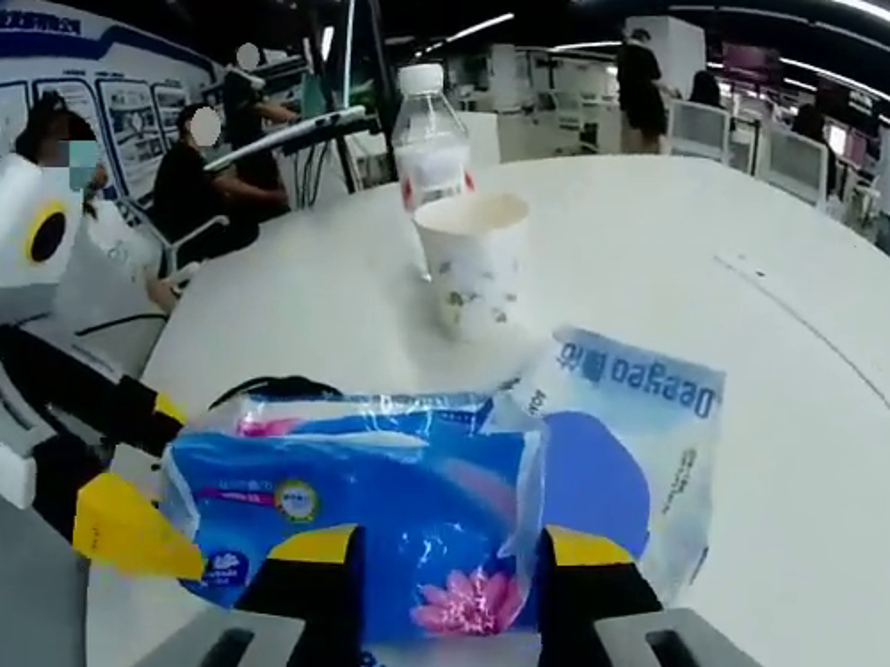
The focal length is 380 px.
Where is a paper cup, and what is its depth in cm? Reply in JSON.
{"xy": [474, 233], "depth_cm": 18.5}
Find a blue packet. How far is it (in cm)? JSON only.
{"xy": [447, 506], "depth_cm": 11.8}
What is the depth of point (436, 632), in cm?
9.9
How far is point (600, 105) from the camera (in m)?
3.188
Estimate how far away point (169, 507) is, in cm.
11.5
